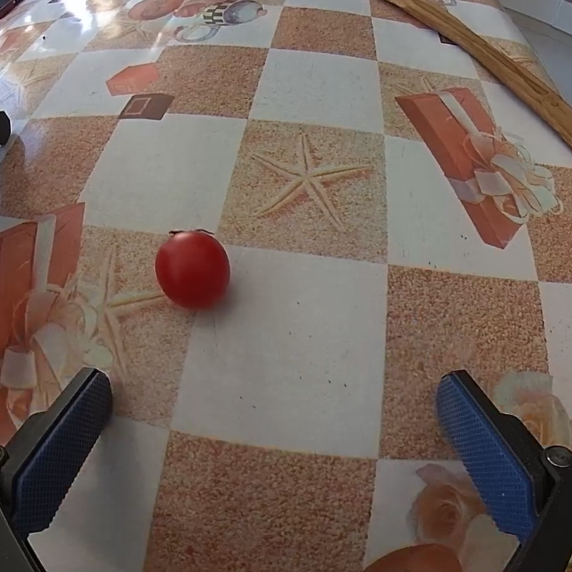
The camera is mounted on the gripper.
**To make the red tomato seen at 192,263 bump the long wooden stick seen at 529,88 by a sideways shove, should the shove go leftward or rightward, as the camera sees it?**
rightward

**Filling the blank in 'the red tomato seen at 192,263 is to the ___ of the long wooden stick seen at 529,88', which word makes it false, right or left?**
right

